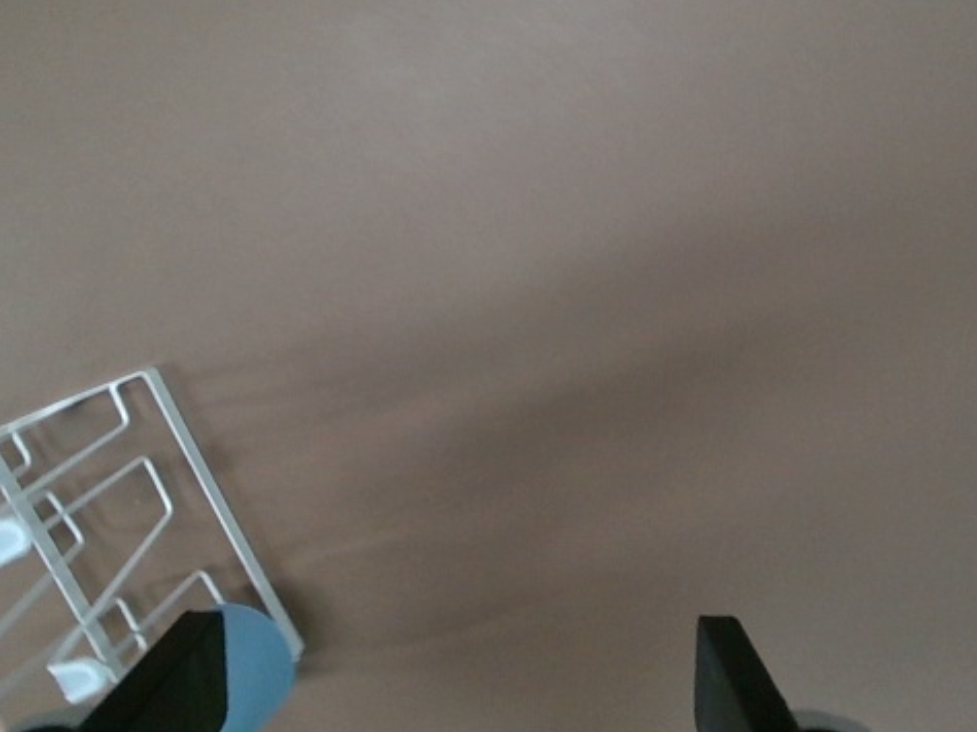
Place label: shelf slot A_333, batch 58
1. the spot at 248,700 less than 50 centimeters from the end effector fingertips
Return a boolean.
True
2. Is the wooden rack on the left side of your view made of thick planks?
No, the rack is made of thin white wire or bars, not wooden planks.
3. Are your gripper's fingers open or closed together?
Your gripper's fingers are open, with a wide gap between them.
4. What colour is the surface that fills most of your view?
The surface is a brownish grey.
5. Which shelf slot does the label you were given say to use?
Shelf slot A_333
